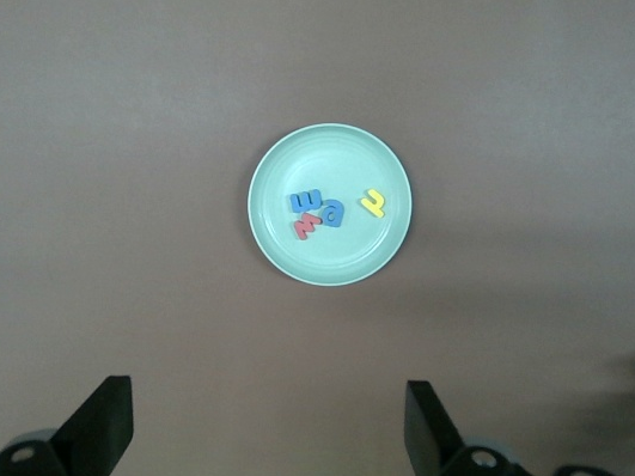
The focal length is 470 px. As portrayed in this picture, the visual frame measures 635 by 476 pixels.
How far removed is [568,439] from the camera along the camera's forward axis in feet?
2.17

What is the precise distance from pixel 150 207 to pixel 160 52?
19.2 centimetres

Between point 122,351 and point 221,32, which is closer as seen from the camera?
point 221,32

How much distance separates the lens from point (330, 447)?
25.60 inches

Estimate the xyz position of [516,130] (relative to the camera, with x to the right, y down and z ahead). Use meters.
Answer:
(0.247, -0.134, 0.583)

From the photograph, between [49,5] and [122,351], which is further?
[122,351]

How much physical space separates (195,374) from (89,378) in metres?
0.15

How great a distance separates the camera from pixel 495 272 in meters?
0.61

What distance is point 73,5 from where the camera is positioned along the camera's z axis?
1.762ft

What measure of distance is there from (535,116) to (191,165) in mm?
433

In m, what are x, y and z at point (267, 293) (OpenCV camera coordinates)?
(-0.067, 0.073, 0.609)

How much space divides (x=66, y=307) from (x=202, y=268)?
0.631 feet

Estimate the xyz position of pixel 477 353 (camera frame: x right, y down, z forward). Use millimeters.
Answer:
(215, 155, 633)

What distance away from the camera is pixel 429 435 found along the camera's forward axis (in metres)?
0.12

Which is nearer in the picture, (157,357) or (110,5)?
(110,5)

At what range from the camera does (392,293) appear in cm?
61.5

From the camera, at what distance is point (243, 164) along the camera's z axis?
22.77 inches

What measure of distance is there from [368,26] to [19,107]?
44.3 cm

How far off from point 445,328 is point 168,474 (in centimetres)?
43.7

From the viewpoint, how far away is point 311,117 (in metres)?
0.57

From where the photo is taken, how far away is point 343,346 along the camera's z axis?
625 millimetres
